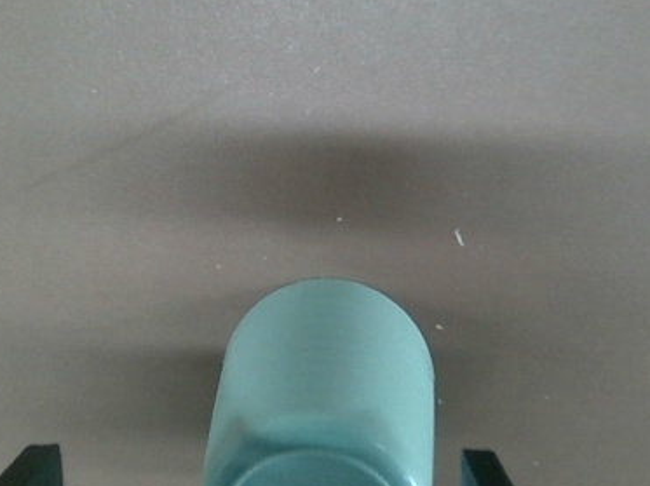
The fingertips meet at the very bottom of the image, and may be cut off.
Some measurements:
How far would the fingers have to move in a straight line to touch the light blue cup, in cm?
My estimate: 2.0 cm.
